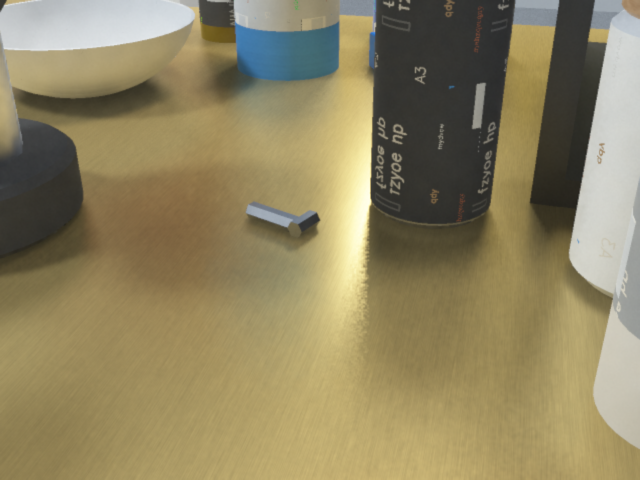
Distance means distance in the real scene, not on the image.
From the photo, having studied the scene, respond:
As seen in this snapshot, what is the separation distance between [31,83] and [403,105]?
308 millimetres

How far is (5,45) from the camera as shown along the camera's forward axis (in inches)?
24.69

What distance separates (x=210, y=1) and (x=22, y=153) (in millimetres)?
366

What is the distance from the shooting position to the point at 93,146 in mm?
497

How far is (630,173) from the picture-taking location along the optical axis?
30.6 cm

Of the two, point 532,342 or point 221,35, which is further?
point 221,35

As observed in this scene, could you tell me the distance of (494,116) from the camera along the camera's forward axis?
1.230 ft

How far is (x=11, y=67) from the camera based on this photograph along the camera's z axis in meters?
0.530

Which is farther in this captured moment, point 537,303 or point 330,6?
point 330,6

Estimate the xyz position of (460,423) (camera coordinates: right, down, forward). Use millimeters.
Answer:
(50, 65, 269)

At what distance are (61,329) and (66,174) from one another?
10.3 centimetres

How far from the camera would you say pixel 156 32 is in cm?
65.6

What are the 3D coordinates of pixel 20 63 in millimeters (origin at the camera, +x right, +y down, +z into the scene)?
(-206, -122, 524)

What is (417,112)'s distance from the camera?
364mm

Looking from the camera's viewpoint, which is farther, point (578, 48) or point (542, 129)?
point (542, 129)

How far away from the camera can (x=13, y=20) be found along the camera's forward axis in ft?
2.104

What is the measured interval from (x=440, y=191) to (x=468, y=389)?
4.95 inches
